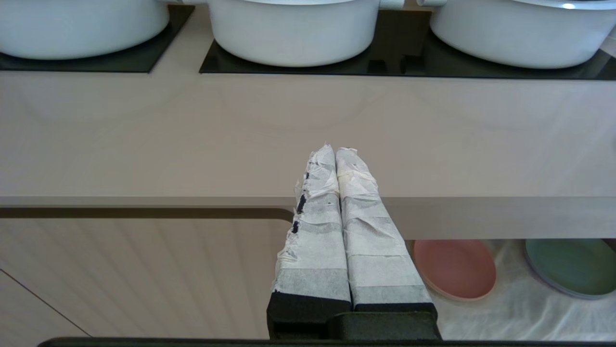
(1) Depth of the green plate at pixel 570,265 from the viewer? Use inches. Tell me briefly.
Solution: About 29.2 inches from the camera.
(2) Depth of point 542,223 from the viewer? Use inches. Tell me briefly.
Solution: About 15.3 inches from the camera.
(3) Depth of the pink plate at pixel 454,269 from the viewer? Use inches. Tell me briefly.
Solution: About 29.2 inches from the camera.
